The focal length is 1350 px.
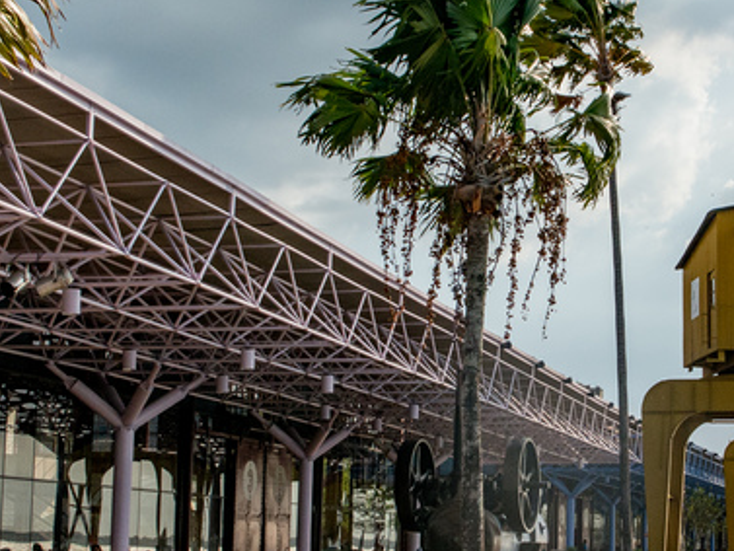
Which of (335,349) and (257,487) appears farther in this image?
(257,487)

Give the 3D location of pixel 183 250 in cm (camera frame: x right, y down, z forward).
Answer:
(-277, -39, 2165)

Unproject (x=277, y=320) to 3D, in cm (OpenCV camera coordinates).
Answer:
(-156, 81, 2493)

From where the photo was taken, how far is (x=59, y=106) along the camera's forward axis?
17597 millimetres

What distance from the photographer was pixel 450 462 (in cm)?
2450

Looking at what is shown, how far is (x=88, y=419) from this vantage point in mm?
34070

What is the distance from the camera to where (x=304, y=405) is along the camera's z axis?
4021 centimetres

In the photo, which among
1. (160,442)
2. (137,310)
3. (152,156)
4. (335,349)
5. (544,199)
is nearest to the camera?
(544,199)

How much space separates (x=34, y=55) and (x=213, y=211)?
14.6 metres

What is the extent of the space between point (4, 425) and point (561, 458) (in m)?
29.8

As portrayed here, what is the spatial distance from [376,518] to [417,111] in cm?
3878

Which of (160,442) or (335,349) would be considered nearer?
(335,349)

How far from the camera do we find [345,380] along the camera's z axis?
1364 inches

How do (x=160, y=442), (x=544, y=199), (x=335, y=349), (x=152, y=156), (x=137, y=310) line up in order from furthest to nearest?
1. (x=160, y=442)
2. (x=335, y=349)
3. (x=137, y=310)
4. (x=152, y=156)
5. (x=544, y=199)

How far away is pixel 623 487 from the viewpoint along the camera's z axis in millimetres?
27251

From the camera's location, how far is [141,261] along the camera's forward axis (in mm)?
19760

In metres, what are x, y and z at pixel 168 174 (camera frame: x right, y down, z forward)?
(-2.88, -1.50, 20.84)

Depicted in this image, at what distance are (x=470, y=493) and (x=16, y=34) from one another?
25.2 ft

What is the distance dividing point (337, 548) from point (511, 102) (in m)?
35.2

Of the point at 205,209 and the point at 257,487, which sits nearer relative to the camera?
the point at 205,209

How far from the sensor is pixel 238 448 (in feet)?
135

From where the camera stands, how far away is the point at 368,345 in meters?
30.6

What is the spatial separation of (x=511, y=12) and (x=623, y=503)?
15.8 metres
